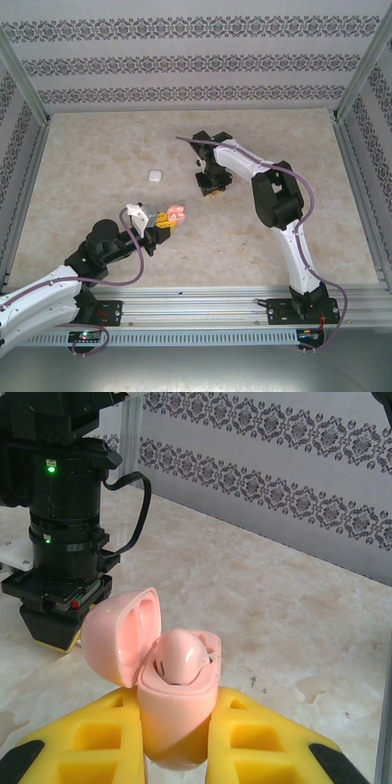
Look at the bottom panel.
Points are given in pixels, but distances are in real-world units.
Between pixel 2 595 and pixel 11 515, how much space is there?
247 mm

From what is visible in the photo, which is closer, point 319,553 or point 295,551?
point 295,551

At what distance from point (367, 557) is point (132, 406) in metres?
0.65

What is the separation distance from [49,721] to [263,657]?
0.24 metres

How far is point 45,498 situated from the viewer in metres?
0.23

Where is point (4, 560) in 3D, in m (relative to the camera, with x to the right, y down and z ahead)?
(-0.176, -0.026, 0.282)

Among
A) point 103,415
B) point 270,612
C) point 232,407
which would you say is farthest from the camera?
point 103,415

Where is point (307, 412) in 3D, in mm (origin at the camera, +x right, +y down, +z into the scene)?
(214, -337, 631)

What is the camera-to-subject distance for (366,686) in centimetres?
38.2

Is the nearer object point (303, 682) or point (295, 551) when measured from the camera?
point (303, 682)

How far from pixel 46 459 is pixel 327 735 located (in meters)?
0.34

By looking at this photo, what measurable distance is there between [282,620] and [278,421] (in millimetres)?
437

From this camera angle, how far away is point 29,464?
224mm

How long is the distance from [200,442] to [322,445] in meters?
0.27

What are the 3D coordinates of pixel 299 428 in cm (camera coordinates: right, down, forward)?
(20.3, -31.5, 64.8)

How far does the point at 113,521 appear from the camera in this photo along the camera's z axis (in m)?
0.62

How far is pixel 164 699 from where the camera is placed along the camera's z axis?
72 millimetres

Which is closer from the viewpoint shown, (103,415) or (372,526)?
(372,526)

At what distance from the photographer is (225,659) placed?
1.222 ft

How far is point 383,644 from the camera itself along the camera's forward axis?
459 millimetres

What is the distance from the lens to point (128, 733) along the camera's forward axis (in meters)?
0.07

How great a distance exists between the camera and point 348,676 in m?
0.39

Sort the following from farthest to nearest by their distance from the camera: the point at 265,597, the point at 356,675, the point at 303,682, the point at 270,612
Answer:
the point at 265,597, the point at 270,612, the point at 356,675, the point at 303,682
